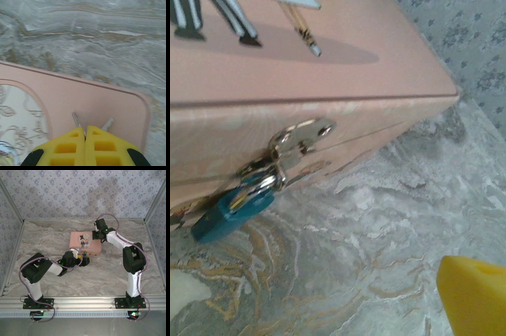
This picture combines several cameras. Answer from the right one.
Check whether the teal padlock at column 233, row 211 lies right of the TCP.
No.
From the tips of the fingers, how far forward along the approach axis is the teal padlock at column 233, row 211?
12 mm.
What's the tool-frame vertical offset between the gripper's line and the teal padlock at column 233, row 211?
Up by 16 mm.
